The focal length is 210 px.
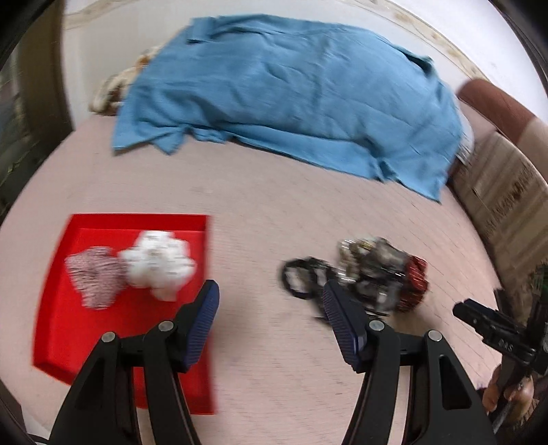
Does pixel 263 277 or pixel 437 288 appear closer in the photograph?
pixel 263 277

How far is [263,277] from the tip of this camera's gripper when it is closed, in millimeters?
139

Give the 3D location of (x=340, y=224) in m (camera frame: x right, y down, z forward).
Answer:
(0.119, -0.009, 0.353)

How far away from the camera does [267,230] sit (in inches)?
12.39

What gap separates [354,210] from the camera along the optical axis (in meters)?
0.382

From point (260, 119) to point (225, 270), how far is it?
354mm

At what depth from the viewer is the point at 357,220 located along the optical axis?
0.367m

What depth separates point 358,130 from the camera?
0.444m

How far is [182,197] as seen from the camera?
32.4 cm

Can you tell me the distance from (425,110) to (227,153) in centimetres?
53.6

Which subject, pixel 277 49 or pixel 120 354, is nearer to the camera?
pixel 120 354

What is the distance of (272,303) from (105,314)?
21.2cm

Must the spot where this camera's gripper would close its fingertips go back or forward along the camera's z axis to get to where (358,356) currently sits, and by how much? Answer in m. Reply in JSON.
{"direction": "back", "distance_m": 0.068}

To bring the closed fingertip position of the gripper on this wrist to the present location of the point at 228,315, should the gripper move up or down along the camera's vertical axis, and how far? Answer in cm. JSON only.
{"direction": "down", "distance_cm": 6.4}

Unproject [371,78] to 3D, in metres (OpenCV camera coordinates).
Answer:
(0.235, -0.359, 0.363)

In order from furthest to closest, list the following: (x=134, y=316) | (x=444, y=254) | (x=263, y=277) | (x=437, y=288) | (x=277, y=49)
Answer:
1. (x=277, y=49)
2. (x=444, y=254)
3. (x=437, y=288)
4. (x=263, y=277)
5. (x=134, y=316)

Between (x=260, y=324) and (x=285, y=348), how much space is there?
4.0 centimetres

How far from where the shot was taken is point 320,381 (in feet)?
0.622

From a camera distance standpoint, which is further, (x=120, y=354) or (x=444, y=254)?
(x=444, y=254)

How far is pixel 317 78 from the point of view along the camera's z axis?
0.375 m

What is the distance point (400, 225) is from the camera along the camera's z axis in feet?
1.269

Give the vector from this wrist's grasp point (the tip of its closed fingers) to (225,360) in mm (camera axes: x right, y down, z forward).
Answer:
(-50, 105, 61)

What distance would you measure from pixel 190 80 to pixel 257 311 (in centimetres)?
50.0

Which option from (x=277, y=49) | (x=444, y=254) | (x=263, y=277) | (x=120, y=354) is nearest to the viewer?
(x=120, y=354)

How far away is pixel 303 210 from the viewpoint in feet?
1.169

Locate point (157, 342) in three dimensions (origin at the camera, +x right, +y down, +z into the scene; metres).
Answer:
(-0.042, 0.042, 0.062)

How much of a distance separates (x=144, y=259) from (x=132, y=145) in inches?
13.83
